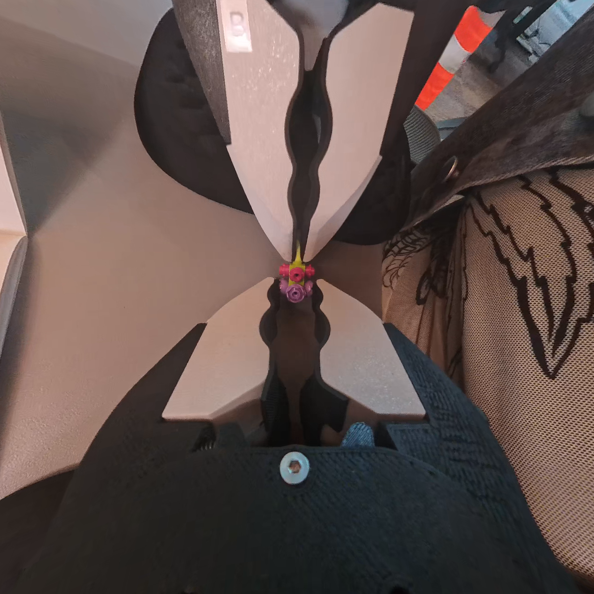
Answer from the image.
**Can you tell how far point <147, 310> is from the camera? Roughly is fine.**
Roughly 0.12 metres

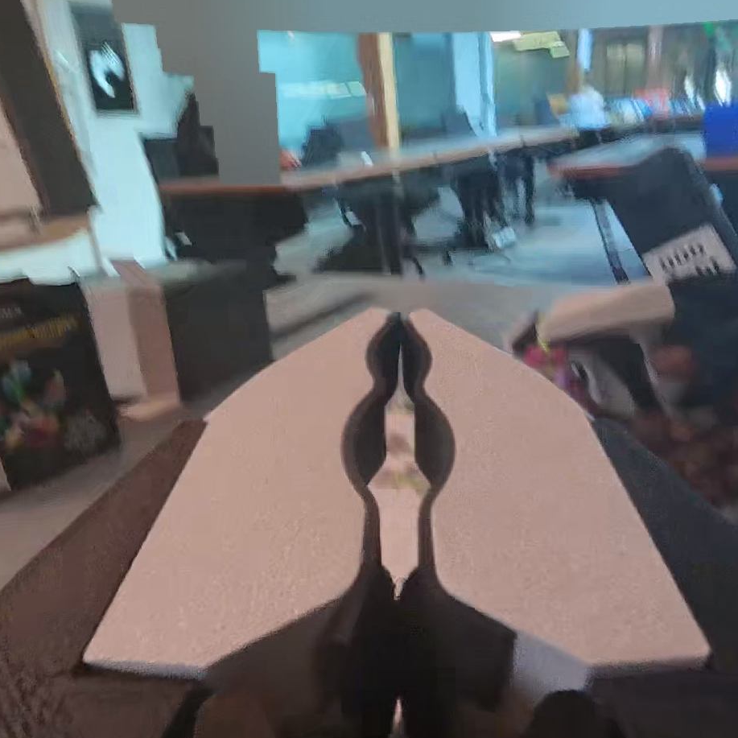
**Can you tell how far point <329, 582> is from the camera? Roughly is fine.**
Roughly 0.07 metres

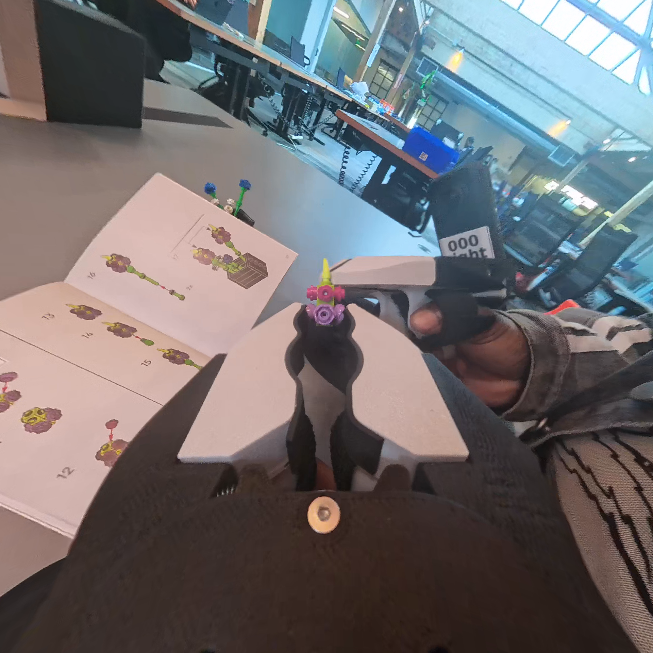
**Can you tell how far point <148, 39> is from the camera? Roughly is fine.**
Roughly 1.86 metres

